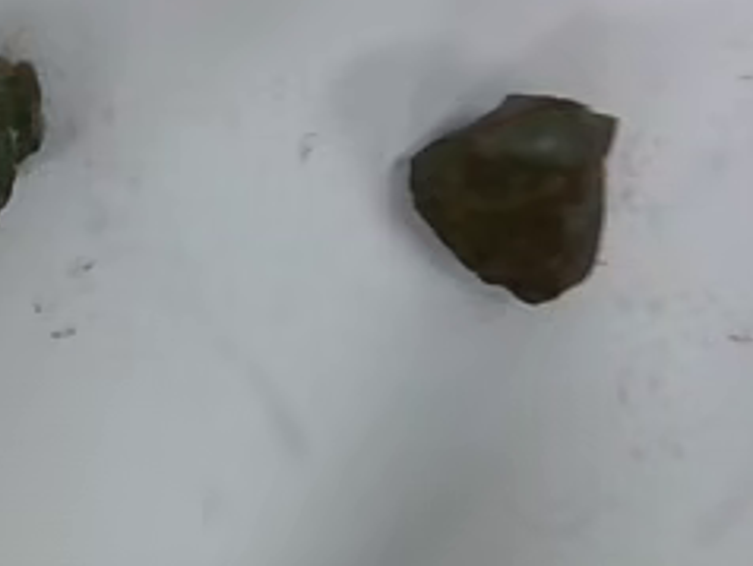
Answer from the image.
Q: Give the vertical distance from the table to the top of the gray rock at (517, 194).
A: Its top is 2.1 centimetres up.
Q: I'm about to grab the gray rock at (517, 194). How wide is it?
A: I'd estimate 2.4 centimetres.
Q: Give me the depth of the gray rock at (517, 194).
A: It's roughly 14.9 centimetres from the lens.
